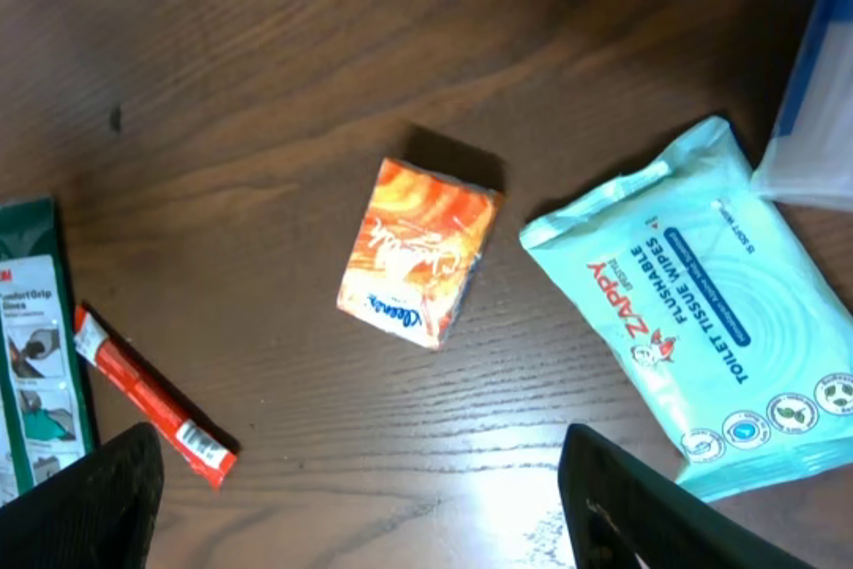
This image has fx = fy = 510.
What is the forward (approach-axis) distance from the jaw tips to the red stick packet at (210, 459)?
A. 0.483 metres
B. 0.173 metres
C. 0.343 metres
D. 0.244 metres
B
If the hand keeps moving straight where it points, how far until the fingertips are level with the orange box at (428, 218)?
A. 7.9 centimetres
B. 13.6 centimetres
B
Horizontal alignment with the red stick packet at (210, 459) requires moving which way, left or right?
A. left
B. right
A
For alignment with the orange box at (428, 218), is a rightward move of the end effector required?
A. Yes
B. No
A
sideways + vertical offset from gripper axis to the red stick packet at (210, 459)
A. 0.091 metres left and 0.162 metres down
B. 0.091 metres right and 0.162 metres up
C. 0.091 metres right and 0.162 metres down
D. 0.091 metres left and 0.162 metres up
A
